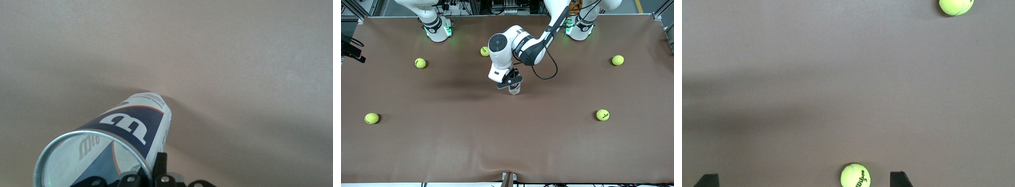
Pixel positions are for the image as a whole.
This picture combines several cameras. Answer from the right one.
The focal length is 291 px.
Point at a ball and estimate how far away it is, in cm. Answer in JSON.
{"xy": [854, 179], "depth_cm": 64.0}
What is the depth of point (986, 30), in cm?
63.7
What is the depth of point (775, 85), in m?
0.668
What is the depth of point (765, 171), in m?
0.704
